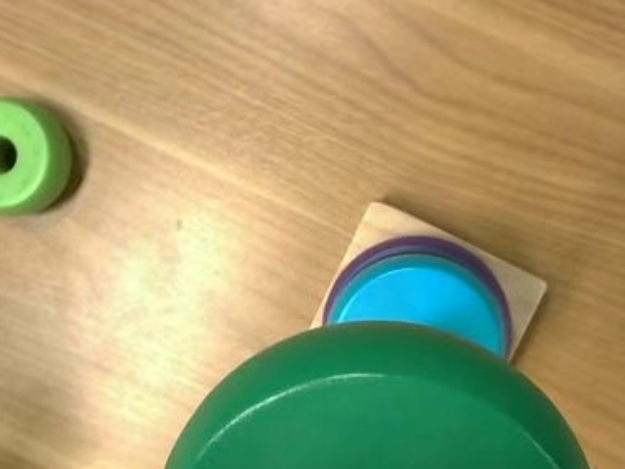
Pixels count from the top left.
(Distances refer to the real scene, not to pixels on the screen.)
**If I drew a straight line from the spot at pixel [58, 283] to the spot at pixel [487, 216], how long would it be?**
20.6 cm

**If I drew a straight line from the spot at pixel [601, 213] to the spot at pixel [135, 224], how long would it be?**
21.5 cm

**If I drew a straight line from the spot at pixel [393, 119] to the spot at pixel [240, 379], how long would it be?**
22.5 cm

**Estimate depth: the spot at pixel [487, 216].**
28.4 cm

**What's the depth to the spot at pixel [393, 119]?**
29.1 cm

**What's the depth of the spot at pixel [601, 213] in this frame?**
27.6 cm

